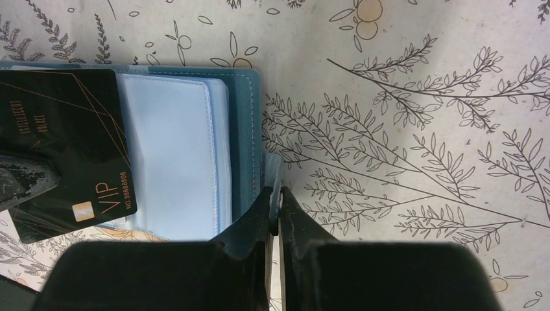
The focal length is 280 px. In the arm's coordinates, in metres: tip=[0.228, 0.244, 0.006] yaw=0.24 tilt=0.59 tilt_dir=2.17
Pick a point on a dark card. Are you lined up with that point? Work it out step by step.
Dark card: pixel (61, 126)
Spot straight below the gripper: (277, 190)
Offset right in the picture: about -0.095 m
Offset up in the picture: about 0.040 m
Picture right, in the arm's axes = (cos(yaw), sin(yaw)) = (cos(0.24), sin(0.24)) = (0.971, 0.238)
Picture up, in the arm's axes = (-sin(yaw), cos(yaw)) = (-0.238, 0.971)
Move = offset right * picture right + offset up * picture up = -0.095 * (0.971, 0.238) + 0.040 * (-0.238, 0.971) = (-0.102, 0.016) m
Target = tip + move = (0.228, 0.244) + (-0.102, 0.016) = (0.126, 0.260) m
Distance to move = sqrt((-0.102)^2 + 0.016^2) = 0.103 m
Lined up (within 0.02 m)? 0.103 >= 0.02, so no
